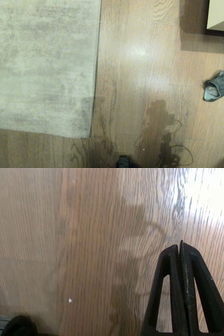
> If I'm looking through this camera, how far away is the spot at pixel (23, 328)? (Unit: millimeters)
563 mm or so.
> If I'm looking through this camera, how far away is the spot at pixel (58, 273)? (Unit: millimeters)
568 mm or so.
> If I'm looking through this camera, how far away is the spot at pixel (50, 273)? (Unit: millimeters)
572 mm or so.
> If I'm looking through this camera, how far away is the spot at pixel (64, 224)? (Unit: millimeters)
539 mm or so.
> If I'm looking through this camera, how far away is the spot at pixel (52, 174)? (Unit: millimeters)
521 mm or so.
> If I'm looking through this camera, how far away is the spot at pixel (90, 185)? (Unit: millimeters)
510 mm or so.
